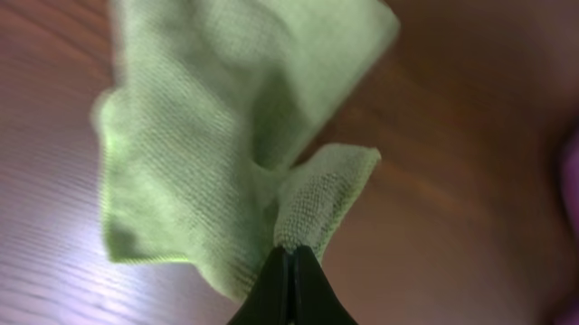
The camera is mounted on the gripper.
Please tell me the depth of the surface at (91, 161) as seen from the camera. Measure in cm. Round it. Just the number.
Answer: 20
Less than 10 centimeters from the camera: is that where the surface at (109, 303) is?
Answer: No.
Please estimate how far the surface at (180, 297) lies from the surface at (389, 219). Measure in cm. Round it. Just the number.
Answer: 17
